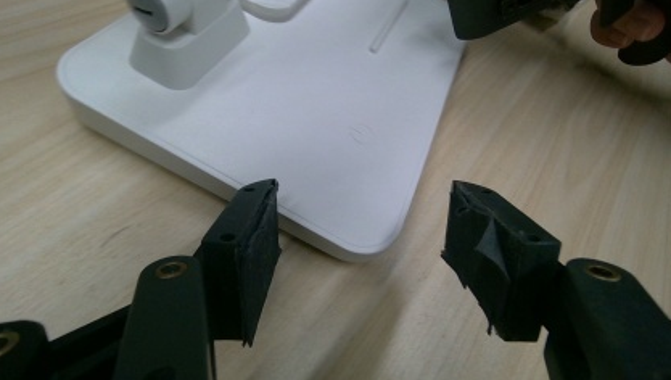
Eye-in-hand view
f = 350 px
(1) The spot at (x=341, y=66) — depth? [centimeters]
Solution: Roughly 14 centimeters from the viewpoint.
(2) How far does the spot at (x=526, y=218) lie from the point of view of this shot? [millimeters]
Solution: I'd estimate 76 millimeters.
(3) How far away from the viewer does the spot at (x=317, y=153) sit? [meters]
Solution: The camera is 0.11 meters from the spot at (x=317, y=153).
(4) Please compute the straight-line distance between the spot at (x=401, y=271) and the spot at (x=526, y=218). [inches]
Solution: It's about 2 inches.
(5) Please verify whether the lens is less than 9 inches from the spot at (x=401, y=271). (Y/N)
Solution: Y.
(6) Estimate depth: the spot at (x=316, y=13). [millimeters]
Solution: 160 millimeters from the camera.
